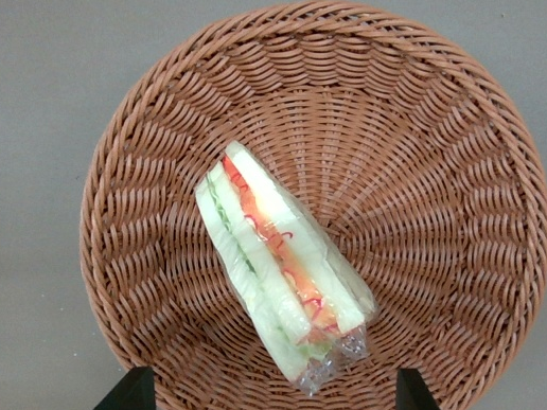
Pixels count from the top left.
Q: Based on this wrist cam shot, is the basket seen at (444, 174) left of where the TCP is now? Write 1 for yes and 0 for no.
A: 0
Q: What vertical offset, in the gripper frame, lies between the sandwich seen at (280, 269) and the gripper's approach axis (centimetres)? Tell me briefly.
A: Roughly 3.1 centimetres up.
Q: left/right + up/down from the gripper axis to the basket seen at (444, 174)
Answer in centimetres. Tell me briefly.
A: Move the gripper 10.7 centimetres right and 7.9 centimetres up.
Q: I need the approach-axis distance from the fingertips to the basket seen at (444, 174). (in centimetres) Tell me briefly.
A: About 13.6 centimetres, forward only.
